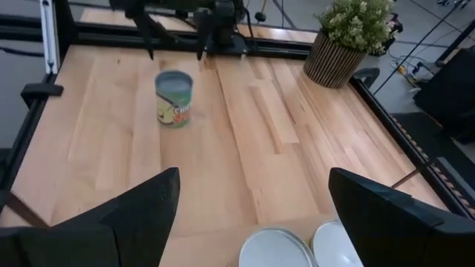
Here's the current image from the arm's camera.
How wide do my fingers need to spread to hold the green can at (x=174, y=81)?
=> ~2.3 in
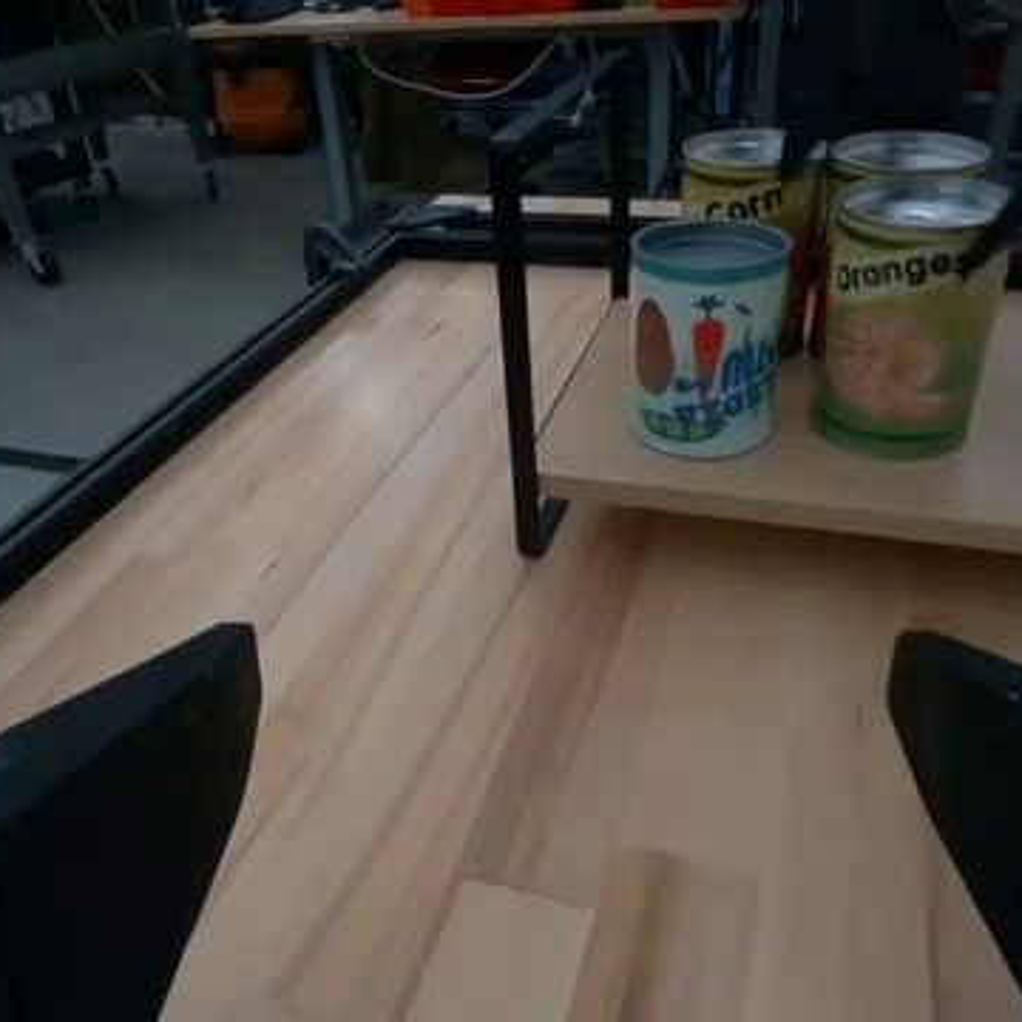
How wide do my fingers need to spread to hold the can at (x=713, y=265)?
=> ~2.3 in
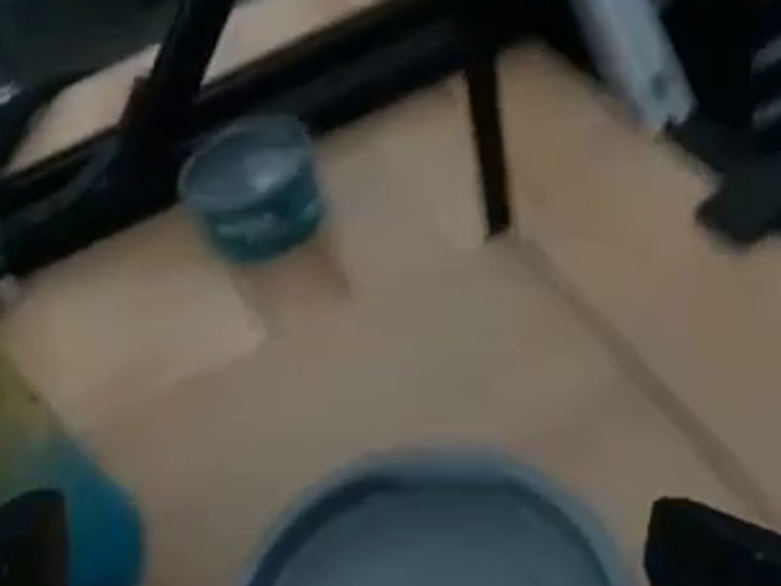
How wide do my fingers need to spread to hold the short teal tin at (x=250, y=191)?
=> ~2.4 in
